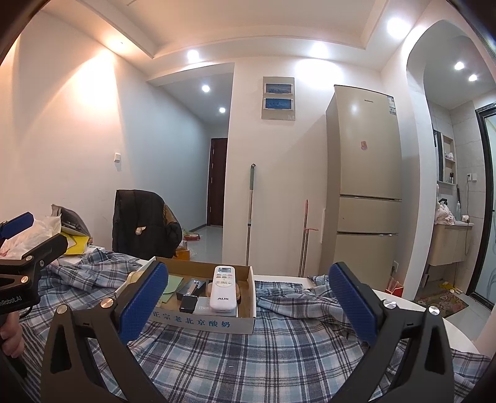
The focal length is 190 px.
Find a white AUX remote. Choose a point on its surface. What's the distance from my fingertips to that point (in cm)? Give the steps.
Where the fingertips would meet: at (248, 259), depth ≈ 12.9 cm
White AUX remote: at (223, 289), depth ≈ 29.1 cm
Forward = object depth − fingertip depth = 29.1 − 12.9 = 16.2 cm
Right of the fingertips ≈ -3.9 cm
Down from the fingertips ≈ 9.9 cm
Distance = √(forward² + right² + down²) = √(16.2² + (-3.9)² + 9.9²) = 19.4 cm
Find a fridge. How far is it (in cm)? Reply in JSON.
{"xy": [366, 174], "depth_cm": 108.6}
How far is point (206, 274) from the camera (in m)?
0.421
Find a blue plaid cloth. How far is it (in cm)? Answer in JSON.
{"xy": [263, 356], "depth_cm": 20.1}
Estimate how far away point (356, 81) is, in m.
1.452
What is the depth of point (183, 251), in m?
2.256
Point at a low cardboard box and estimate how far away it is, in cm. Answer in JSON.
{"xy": [204, 323], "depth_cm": 24.5}
